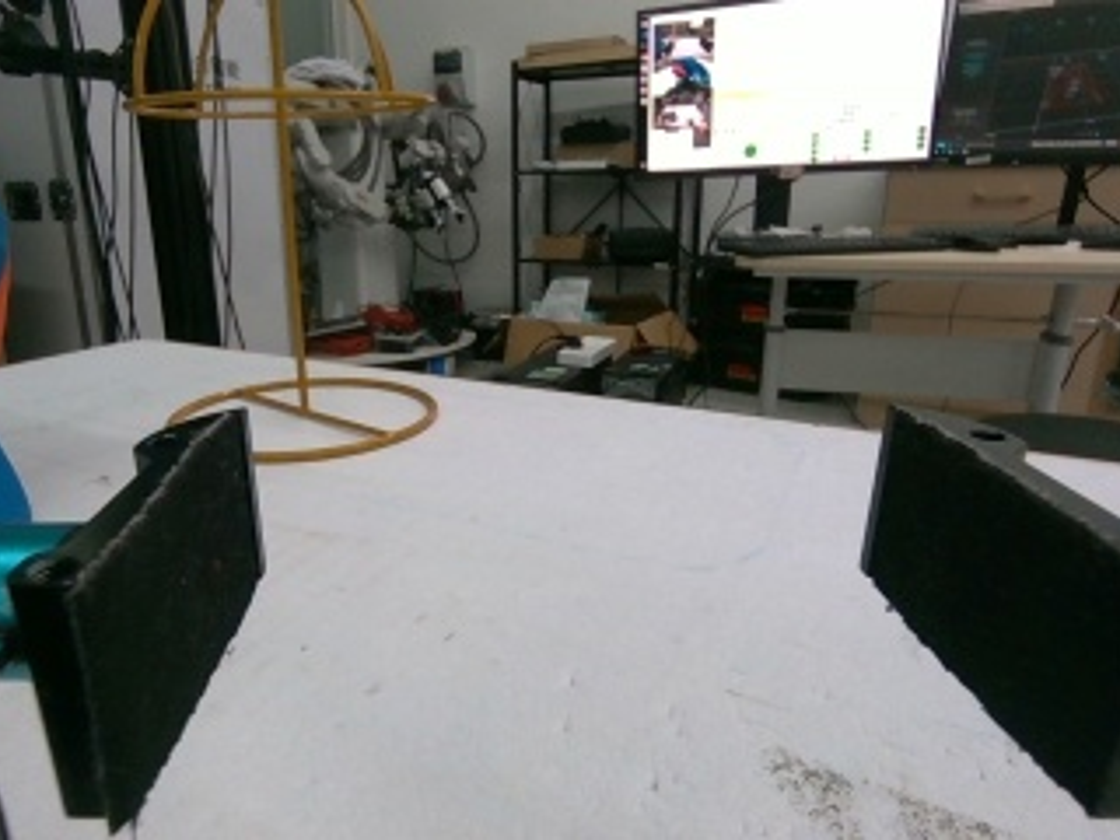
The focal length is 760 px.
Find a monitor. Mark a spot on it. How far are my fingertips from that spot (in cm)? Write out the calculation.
Where the fingertips would meet: pixel (542, 463), depth ≈ 11.2 cm
Monitor: pixel (792, 82), depth ≈ 158.6 cm
Ahead = object depth − fingertip depth = 158.6 − 11.2 = 147.4 cm
Right of the fingertips ≈ 64.2 cm
Down from the fingertips ≈ -71.3 cm
Straight-line distance = √(ahead² + right² + down²) = √(147.4² + 64.2² + (-71.3)²) = 175.9 cm
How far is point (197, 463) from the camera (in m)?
0.083
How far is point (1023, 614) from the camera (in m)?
0.076
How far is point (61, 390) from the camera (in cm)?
53.7
